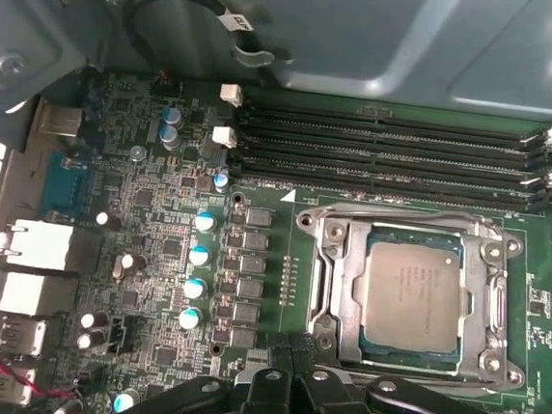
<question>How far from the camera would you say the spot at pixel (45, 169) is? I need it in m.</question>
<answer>0.162</answer>
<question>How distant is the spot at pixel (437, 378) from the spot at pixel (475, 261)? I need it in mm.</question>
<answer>53</answer>
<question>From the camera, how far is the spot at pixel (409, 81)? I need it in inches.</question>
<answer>6.8</answer>
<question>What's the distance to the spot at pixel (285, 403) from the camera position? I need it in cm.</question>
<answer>9.7</answer>
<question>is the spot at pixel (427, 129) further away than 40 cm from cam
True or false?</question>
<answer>false</answer>
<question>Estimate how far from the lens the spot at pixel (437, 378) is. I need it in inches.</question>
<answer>6.4</answer>
